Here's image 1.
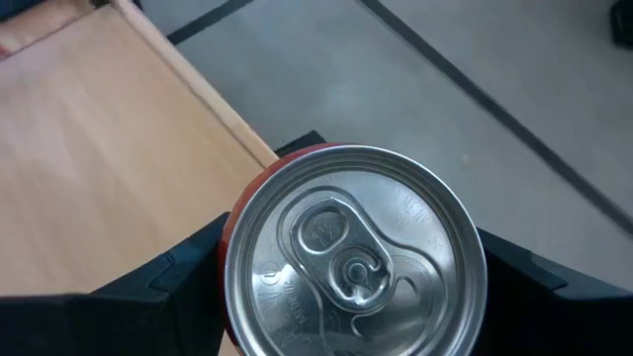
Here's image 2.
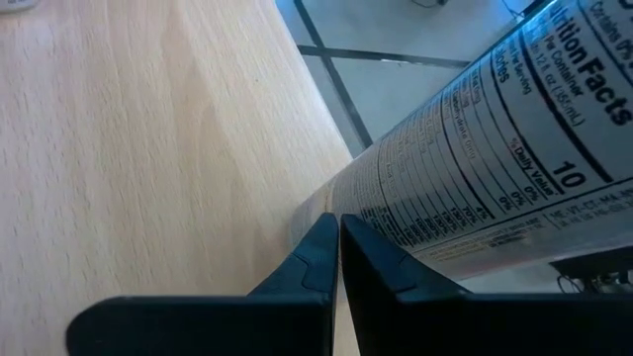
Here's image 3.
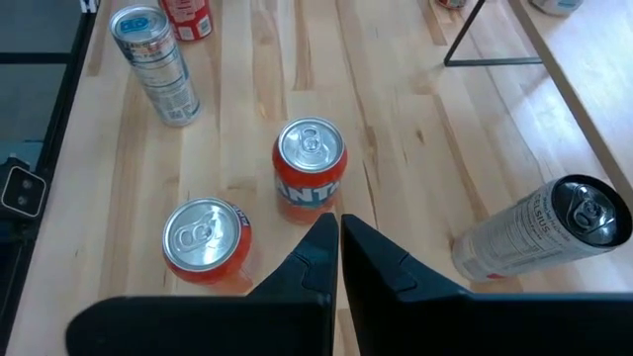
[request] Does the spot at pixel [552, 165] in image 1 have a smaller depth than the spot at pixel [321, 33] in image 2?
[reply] yep
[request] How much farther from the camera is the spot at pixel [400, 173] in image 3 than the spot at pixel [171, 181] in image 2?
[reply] 0.25m
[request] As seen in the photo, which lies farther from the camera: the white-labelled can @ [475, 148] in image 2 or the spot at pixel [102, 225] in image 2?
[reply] the spot at pixel [102, 225] in image 2
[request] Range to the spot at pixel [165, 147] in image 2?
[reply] ~0.15m
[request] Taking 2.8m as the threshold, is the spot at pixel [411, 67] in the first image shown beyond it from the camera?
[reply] nope
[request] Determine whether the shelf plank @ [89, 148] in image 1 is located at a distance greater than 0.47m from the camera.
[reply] nope
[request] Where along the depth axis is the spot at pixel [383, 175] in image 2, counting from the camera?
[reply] ~0.10m
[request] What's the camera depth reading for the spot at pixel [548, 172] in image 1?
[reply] ~1.34m
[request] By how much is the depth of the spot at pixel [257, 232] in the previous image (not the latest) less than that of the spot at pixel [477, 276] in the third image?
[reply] 0.17m
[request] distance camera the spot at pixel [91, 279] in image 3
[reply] ~0.32m
